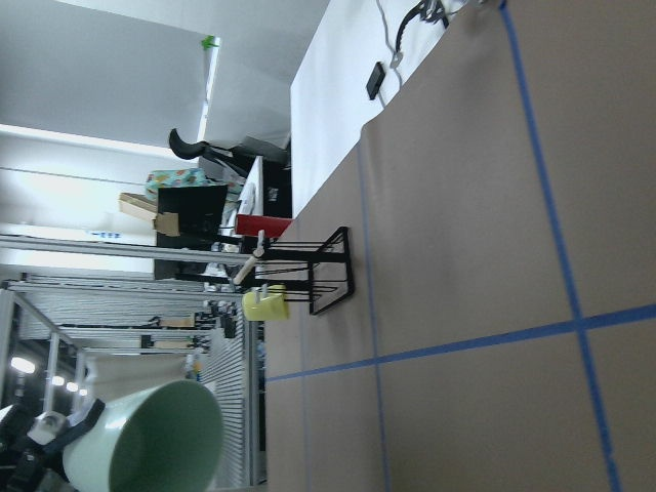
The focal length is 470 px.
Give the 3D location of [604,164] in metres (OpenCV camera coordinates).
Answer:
(0.224, -0.065, 0.383)

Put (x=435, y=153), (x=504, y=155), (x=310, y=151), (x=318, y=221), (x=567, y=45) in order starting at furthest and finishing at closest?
1. (x=310, y=151)
2. (x=318, y=221)
3. (x=435, y=153)
4. (x=504, y=155)
5. (x=567, y=45)

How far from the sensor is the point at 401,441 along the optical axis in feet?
2.167

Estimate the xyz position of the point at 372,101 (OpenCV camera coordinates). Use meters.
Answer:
(0.102, -0.327, 1.088)

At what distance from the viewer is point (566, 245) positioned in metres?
0.414

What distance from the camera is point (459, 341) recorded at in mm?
550

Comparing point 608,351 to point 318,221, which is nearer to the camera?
point 608,351

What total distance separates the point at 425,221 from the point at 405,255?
0.070 meters

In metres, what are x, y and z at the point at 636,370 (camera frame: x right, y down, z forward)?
(0.226, 0.093, 0.346)

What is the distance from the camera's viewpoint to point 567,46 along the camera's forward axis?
427 millimetres

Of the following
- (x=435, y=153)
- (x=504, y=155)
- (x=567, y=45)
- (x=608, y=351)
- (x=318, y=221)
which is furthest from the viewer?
(x=318, y=221)

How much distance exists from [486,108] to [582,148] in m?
0.150

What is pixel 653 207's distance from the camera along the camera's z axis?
34.3cm

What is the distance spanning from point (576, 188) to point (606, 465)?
0.737 ft

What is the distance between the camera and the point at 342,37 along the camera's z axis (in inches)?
51.40

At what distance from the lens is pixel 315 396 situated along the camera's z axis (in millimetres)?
1014

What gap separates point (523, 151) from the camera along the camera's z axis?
1.545ft

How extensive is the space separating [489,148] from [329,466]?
68.2cm

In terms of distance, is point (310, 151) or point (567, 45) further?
point (310, 151)

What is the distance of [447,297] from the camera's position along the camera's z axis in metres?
0.578

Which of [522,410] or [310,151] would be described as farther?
[310,151]

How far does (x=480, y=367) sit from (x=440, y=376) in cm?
8.0

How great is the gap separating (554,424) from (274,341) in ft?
3.383
